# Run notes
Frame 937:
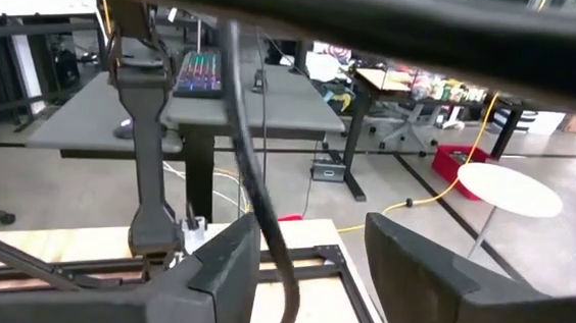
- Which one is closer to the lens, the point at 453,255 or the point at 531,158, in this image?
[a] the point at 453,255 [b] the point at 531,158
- [a]
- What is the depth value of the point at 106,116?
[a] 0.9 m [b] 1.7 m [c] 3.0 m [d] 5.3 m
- [a]
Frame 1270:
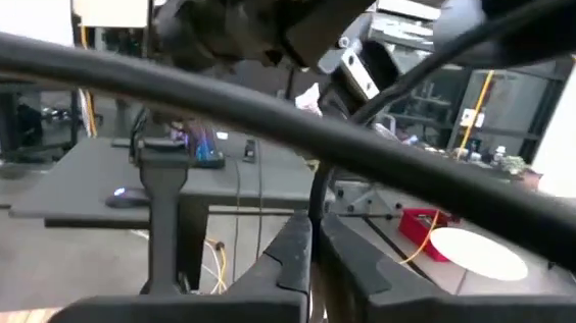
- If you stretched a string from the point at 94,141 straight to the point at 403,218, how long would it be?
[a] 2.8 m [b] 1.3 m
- [a]
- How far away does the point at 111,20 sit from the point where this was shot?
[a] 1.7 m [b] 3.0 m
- [b]
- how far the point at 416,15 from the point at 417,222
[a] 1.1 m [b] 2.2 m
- [b]
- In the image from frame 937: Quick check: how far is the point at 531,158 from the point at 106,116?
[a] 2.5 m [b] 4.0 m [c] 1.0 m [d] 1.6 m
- [b]
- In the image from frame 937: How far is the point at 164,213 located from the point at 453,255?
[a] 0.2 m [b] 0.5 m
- [b]
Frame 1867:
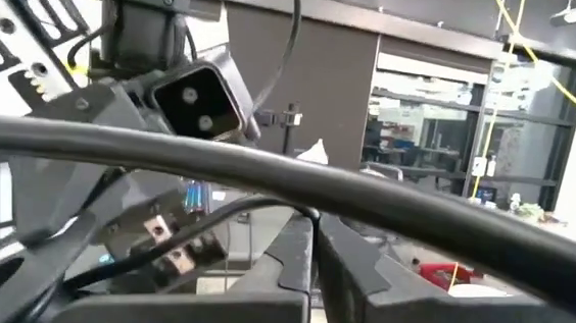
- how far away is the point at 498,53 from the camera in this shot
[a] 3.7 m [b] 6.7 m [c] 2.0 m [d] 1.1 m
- [a]
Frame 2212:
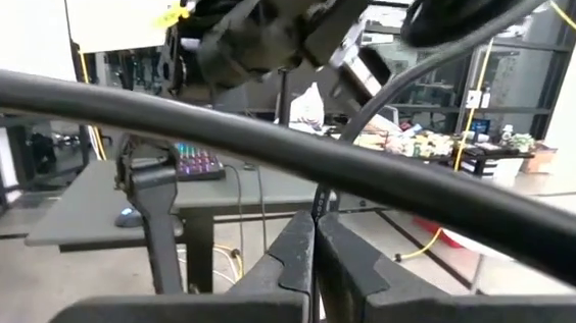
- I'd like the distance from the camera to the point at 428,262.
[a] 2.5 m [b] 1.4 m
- [a]
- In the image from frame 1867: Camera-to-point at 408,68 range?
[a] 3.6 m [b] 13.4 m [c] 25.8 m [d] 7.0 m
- [a]
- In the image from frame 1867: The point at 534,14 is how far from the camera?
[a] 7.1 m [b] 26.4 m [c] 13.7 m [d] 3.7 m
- [d]
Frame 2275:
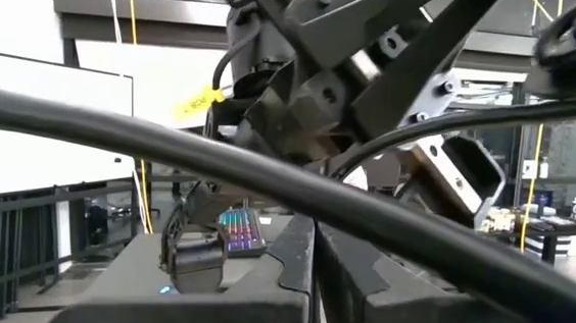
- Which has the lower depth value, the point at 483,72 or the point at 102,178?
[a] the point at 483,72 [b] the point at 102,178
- [b]
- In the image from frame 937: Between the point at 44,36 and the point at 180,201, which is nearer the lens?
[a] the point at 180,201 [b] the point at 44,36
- [a]
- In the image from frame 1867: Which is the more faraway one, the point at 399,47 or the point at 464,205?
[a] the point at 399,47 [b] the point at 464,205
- [a]
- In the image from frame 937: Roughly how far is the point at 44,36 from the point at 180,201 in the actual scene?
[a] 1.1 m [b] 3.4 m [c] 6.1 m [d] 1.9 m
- [d]
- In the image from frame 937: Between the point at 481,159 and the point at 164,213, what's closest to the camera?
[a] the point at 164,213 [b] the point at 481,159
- [a]
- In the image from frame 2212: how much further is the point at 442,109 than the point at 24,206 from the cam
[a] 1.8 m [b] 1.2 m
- [b]
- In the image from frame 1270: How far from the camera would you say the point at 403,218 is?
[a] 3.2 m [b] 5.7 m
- [a]
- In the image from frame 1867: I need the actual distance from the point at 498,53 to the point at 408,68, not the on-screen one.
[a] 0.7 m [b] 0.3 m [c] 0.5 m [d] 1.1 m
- [d]
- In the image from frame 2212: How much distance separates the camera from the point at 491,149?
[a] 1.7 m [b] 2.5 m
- [b]
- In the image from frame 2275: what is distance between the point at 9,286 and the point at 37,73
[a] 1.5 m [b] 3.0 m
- [a]
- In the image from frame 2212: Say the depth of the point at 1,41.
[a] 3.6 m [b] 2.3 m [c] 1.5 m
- [b]
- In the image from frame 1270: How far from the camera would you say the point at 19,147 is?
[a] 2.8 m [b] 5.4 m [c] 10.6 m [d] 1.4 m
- [a]
